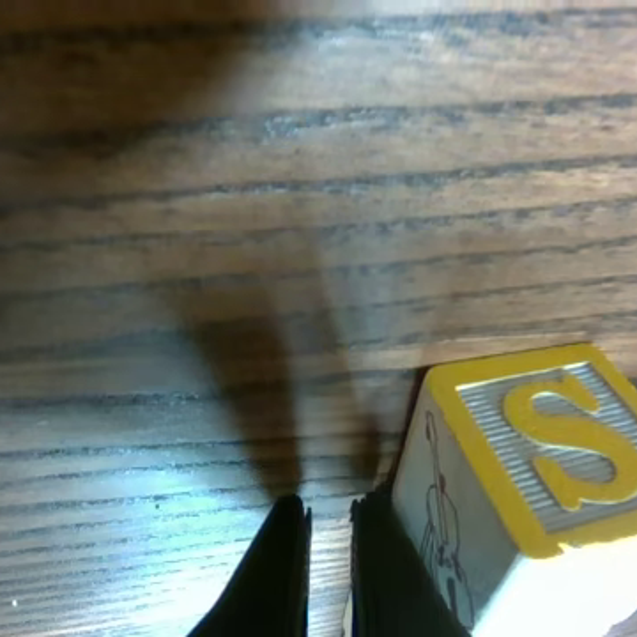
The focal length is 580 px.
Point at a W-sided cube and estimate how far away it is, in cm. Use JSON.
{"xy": [561, 503], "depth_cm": 6.6}
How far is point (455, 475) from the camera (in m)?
0.073
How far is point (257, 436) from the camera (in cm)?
8.2
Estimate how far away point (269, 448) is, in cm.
8.5
